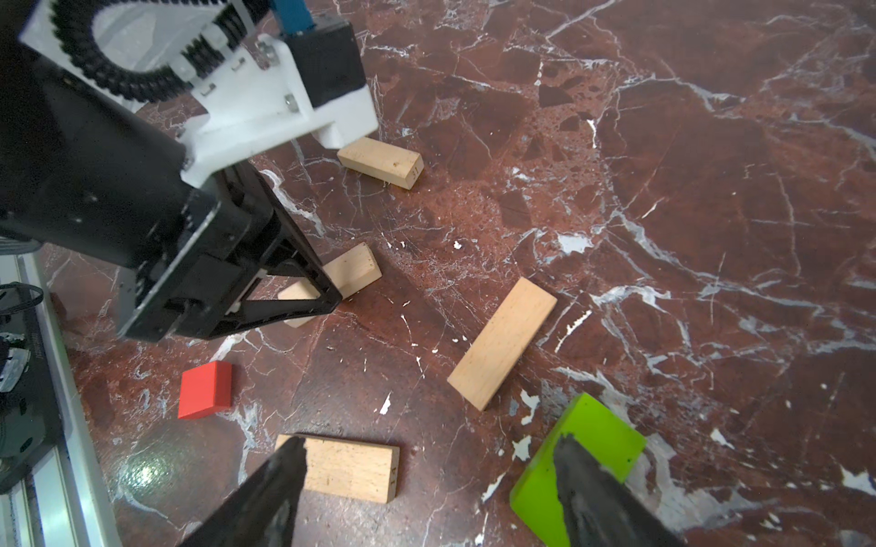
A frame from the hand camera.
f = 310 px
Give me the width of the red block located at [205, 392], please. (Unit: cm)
3.4 cm
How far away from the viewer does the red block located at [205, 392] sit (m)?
0.213 m
